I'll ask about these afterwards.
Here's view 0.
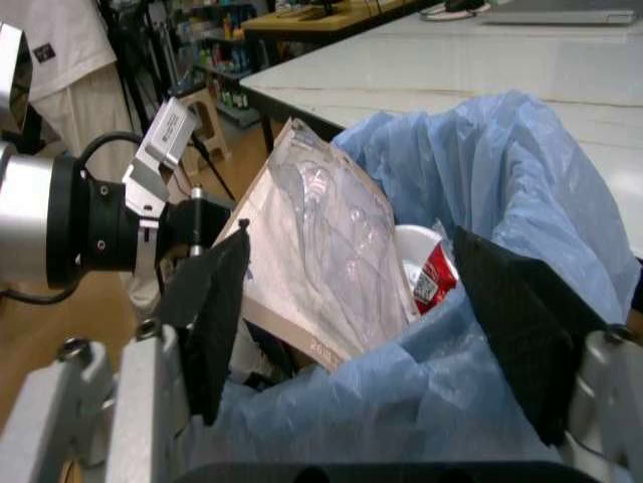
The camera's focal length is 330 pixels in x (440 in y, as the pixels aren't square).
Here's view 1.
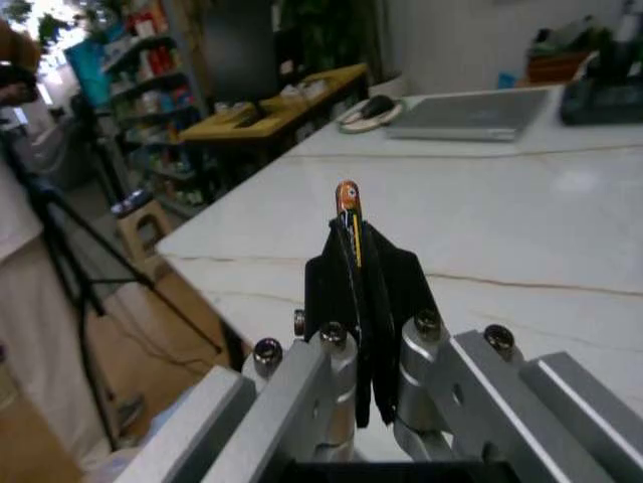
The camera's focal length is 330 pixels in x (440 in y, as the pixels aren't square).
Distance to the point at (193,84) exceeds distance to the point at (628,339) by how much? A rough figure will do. 257 centimeters
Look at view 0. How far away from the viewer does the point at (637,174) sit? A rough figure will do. 29 centimeters
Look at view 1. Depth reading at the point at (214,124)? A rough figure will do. 204 centimeters
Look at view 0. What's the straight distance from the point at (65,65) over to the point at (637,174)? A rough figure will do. 138 centimeters
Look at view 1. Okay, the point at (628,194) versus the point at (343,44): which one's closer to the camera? the point at (628,194)
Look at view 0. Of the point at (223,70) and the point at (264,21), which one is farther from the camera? the point at (223,70)
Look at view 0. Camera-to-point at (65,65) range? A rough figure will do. 104 centimeters
